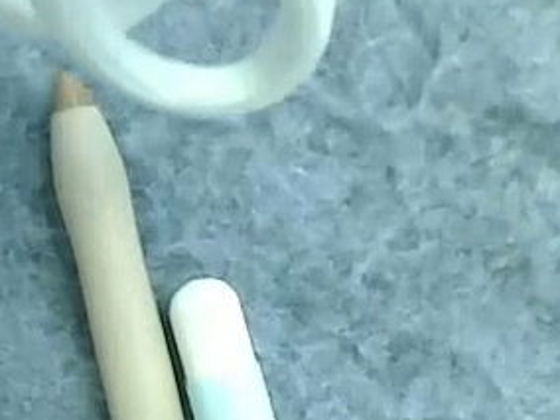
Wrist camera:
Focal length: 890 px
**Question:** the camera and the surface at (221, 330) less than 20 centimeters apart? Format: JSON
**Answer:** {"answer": true}

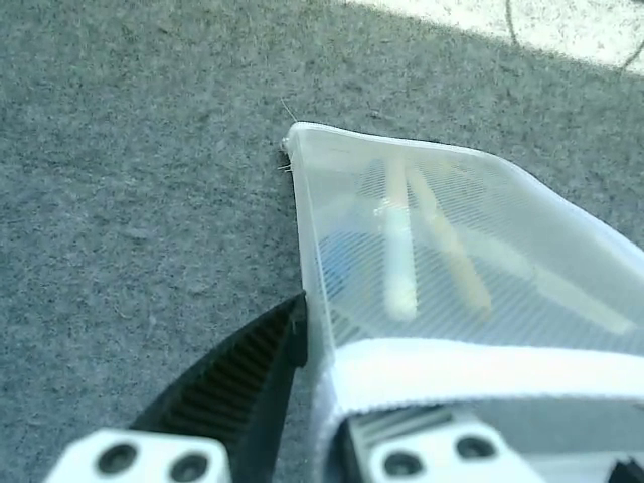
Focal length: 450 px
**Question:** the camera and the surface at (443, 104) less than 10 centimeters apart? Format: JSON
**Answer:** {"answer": false}

